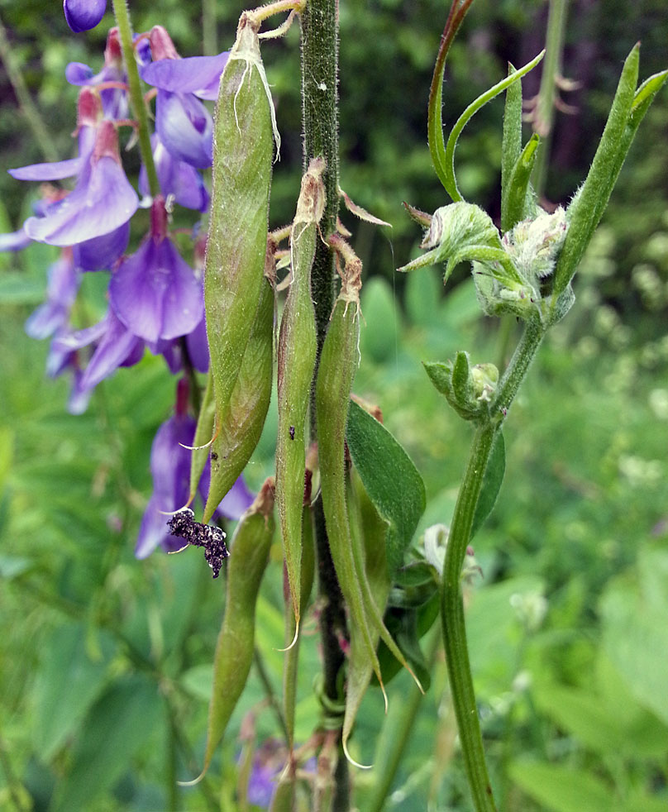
Quick question, how long is the long slender seed pod at [332, 446], in cm? Answer in a sentence. The longest side of the long slender seed pod at [332, 446] is approximately 3.3cm.
Is the purple flower at [178, 482] or the green leaf at [599, 176] the nearer one? Answer in a sentence. From the camera's viewpoint, the closer of the purple flower at [178, 482] and the green leaf at [599, 176] is the green leaf.
Figure out the length of the purple flower at [178, 482]. Give it in cm. Tell me briefly. The estimated length of the purple flower at [178, 482] is 1.6cm.
The green leaf at [599, 176] — how long is it, in cm? Answer in a sentence. Judging from the image, the green leaf at [599, 176] is about 1.6cm long.
